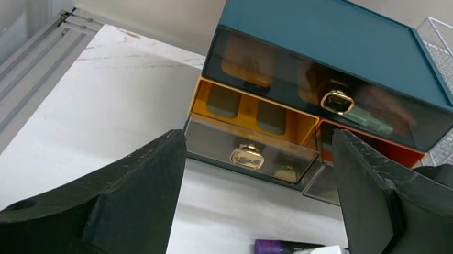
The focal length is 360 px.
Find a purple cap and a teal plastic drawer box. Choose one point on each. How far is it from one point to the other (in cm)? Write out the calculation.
Purple cap: at (266, 248), depth ≈ 45.4 cm
Teal plastic drawer box: at (295, 46), depth ≈ 41.7 cm
Gap across the image ≈ 25.4 cm
Depth gap = 45.4 - 41.7 = 3.7 cm
Straight-line distance = √(gap across the image² + depth gap²) = √(25.4² + 3.7²) = 25.7 cm
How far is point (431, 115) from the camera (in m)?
0.455
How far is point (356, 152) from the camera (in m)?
0.111
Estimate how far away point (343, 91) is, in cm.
43.6
